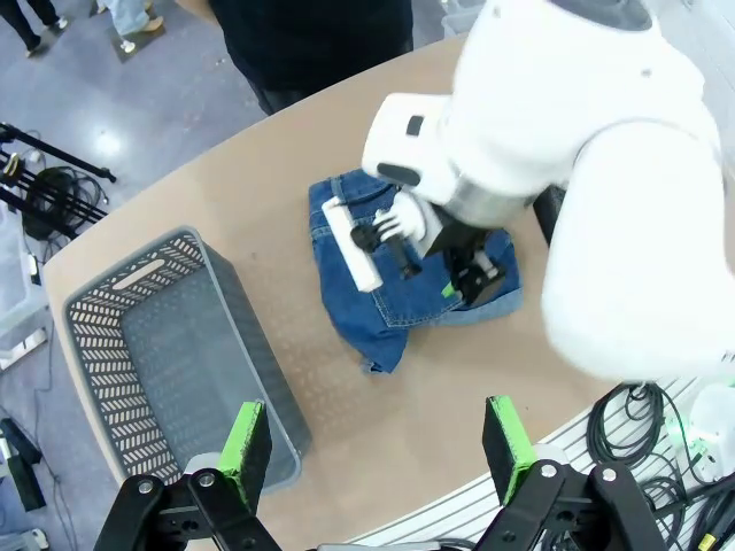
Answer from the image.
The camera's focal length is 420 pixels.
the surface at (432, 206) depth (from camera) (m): 0.288
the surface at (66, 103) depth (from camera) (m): 1.654
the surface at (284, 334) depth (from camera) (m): 0.538
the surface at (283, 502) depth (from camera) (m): 0.502
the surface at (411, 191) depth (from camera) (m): 0.290
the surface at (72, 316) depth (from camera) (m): 0.439
